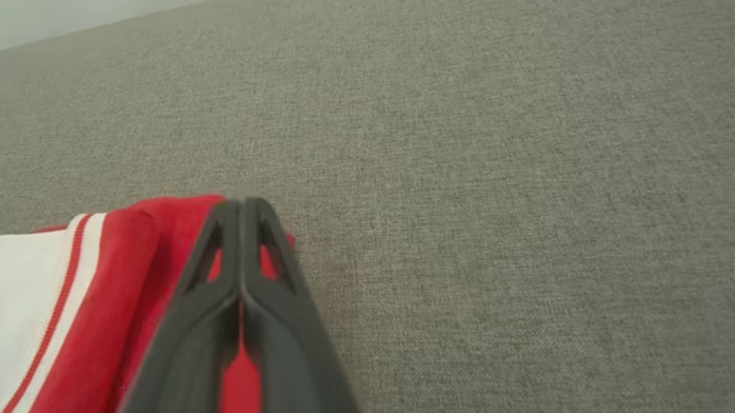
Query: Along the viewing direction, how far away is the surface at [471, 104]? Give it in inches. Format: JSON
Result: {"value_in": 9.0}
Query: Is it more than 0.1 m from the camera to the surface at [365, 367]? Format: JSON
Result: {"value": true}
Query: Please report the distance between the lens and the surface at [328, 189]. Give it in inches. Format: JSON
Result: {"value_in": 8.1}
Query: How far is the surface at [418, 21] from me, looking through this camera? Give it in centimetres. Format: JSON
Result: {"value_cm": 28.2}
